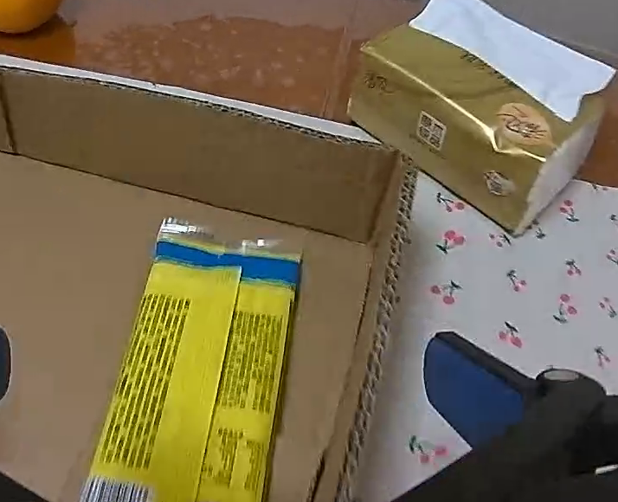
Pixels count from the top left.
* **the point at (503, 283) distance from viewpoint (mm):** 333
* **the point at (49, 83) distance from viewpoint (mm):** 294
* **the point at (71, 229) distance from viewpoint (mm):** 309
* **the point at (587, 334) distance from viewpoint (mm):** 318
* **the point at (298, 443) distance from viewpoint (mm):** 253
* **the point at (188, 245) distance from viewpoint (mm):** 304
